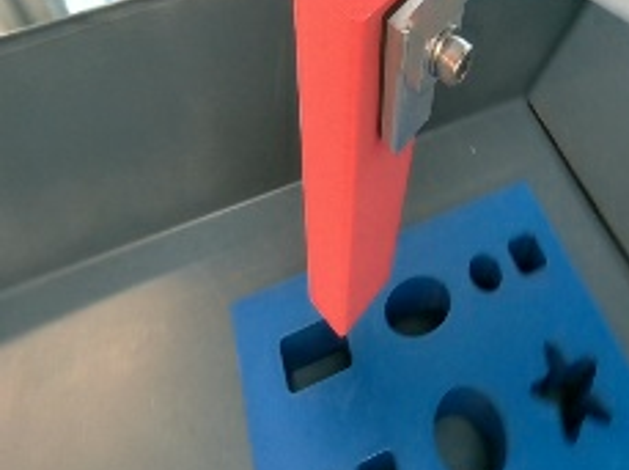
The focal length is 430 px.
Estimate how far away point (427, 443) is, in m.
0.24
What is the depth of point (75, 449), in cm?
29.6
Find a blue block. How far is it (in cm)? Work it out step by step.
Location: (484, 325)
Opposite edges: (248, 408), (621, 355)
Size in pixels = √((621 − 248)² + (408 − 355)²) = 377 px
Real size ≈ 22.9 cm
Depth = focal length × real size ÷ size in pixels = 430 × 22.9 ÷ 377 = 26.1 cm
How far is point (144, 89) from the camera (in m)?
0.32
